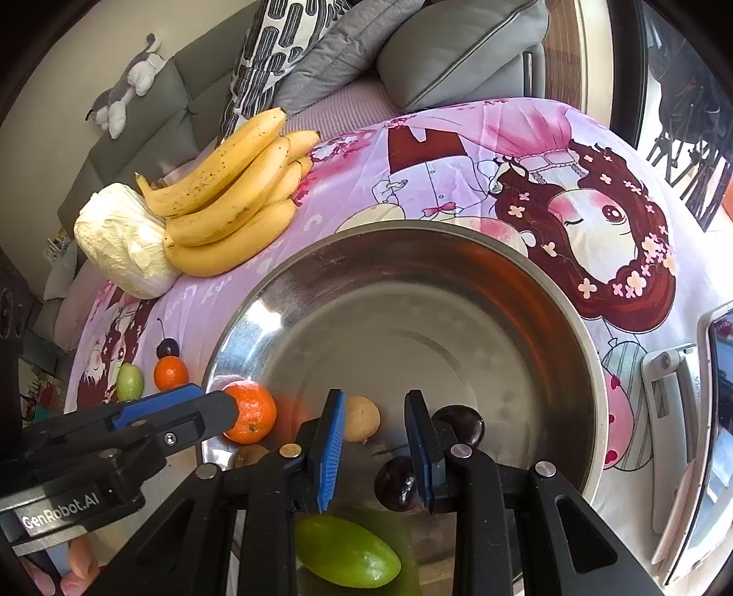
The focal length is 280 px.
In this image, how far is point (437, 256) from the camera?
163 mm

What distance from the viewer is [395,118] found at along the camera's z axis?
0.317 metres

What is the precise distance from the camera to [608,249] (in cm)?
13.7

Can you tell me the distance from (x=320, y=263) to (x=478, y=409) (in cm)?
13.4

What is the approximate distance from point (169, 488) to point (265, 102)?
634mm

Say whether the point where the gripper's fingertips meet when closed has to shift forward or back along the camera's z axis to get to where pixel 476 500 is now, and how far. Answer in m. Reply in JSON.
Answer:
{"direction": "back", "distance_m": 0.072}

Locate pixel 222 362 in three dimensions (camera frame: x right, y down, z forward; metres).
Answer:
(-0.104, 0.027, 0.174)

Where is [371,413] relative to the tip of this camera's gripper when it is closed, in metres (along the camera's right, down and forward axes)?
(-0.001, 0.011, 0.014)

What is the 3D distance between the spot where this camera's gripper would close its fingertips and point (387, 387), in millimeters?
32

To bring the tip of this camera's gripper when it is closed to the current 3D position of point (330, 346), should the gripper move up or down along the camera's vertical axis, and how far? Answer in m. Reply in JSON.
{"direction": "up", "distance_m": 0.021}

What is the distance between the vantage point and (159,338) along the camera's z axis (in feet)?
0.861

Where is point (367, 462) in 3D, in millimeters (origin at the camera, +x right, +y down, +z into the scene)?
(-2, 78, 145)

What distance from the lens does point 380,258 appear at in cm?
18.0

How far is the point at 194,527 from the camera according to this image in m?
0.044

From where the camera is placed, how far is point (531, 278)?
0.124m

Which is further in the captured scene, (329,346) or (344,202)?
(344,202)

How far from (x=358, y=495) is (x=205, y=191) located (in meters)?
0.287

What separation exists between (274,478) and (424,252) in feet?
0.475

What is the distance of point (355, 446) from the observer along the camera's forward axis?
0.495 ft

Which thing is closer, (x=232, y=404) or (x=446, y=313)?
(x=232, y=404)

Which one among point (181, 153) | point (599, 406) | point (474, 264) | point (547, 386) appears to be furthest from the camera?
point (181, 153)

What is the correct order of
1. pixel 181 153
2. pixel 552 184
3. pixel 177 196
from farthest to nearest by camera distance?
pixel 181 153, pixel 177 196, pixel 552 184

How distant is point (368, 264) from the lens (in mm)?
184

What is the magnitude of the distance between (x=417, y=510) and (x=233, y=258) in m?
0.267

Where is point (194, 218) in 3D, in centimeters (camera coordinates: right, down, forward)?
(-18.0, -10.6, 22.9)

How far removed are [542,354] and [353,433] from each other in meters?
0.106

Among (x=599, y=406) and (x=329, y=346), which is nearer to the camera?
(x=599, y=406)
